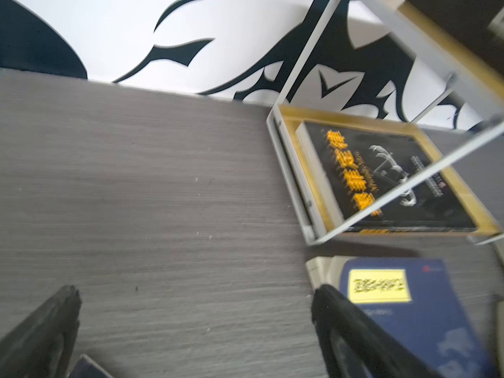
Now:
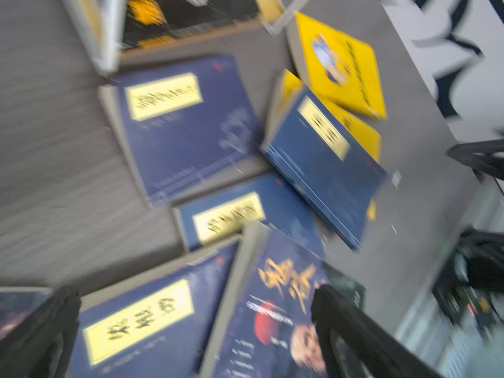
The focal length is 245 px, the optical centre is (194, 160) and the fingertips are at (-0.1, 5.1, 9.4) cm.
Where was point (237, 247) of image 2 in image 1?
out of view
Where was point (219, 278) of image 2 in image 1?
out of view
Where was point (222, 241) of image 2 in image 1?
out of view
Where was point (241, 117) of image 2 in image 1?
[463, 342]
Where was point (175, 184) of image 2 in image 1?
out of view
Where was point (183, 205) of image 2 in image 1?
out of view
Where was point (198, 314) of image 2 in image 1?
out of view
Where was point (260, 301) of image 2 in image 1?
out of view
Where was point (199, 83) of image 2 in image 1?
[407, 281]
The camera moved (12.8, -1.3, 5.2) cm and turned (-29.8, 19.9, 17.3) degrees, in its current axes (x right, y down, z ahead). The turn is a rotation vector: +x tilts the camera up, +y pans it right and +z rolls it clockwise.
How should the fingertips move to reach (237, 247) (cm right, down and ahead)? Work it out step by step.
Match in image 1: out of view, so can't triangulate
Depth ≈ 26.1 cm
Right of the camera ≈ 4.5 cm
Down from the camera ≈ 8.7 cm
Offset = (right, down, depth) − fingertips = (4.5, 8.7, 26.1) − (-0.1, 5.1, 9.4) = (4.6, 3.6, 16.7) cm
Between the fingers? no
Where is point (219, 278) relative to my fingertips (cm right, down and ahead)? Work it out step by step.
Match in image 1: out of view, so can't triangulate
Depth ≈ 25.0 cm
Right of the camera ≈ 2.5 cm
Down from the camera ≈ 11.3 cm
Offset = (right, down, depth) − fingertips = (2.5, 11.3, 25.0) − (-0.1, 5.1, 9.4) = (2.6, 6.2, 15.6) cm
Between the fingers? no
